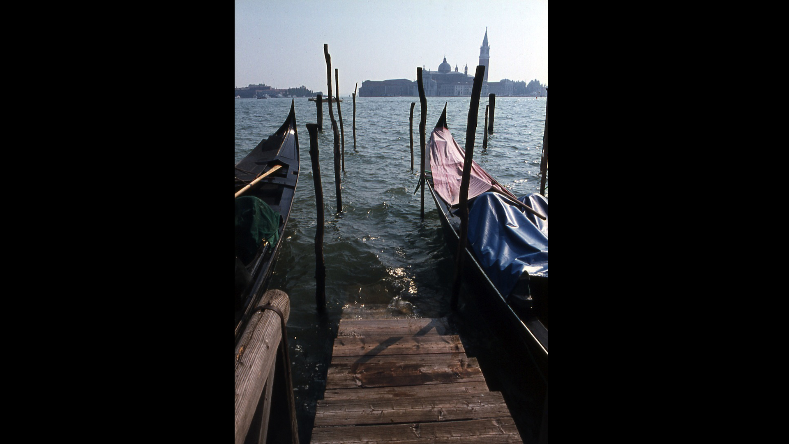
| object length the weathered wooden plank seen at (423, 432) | 3.3 feet |
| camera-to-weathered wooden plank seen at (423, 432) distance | 8.2 feet |
